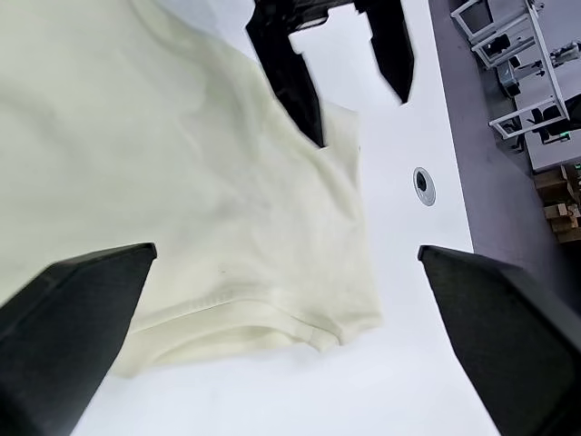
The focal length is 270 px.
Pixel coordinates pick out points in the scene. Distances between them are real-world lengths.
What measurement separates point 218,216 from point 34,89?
4.43 inches

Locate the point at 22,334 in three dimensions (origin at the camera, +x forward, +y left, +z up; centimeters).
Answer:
(4.9, 4.8, -1.8)

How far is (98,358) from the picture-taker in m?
0.07

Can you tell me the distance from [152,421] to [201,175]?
144mm

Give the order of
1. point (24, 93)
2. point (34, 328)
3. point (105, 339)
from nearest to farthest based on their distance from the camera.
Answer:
point (34, 328) < point (105, 339) < point (24, 93)

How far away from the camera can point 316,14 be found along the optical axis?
6.91 inches

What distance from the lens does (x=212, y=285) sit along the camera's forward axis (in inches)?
6.89

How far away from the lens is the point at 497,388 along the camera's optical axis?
6.3 cm

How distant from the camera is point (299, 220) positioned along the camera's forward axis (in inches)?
9.31

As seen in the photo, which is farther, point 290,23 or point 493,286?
point 290,23

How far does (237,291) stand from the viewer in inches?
7.29

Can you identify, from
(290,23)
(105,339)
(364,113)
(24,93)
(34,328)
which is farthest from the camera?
(364,113)

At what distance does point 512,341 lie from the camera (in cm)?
5.9

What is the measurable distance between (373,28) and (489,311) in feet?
0.70

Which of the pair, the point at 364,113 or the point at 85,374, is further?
the point at 364,113

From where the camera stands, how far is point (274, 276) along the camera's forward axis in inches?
8.17

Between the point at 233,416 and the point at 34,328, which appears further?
the point at 233,416

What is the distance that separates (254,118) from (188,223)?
0.11 metres

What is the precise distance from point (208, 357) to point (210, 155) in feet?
0.43

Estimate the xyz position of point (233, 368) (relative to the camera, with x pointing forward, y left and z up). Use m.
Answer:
(0.174, 0.035, -0.085)

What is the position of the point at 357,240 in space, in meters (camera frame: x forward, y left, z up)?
(0.280, -0.069, -0.007)

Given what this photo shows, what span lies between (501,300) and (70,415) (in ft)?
0.33

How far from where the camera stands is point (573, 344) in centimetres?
4.7
